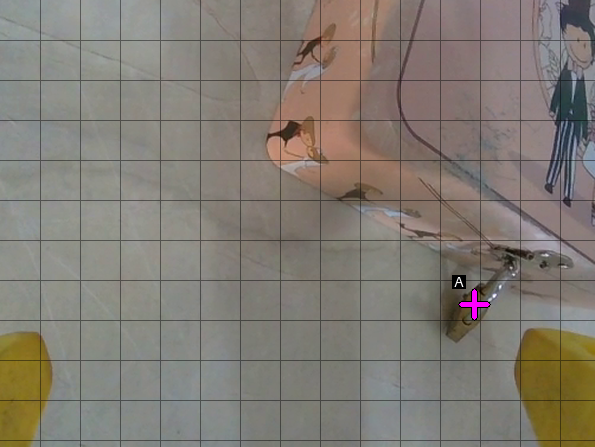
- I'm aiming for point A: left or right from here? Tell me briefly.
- From the hand's current position, point A is to the right.
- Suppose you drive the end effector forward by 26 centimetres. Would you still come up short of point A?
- Nope
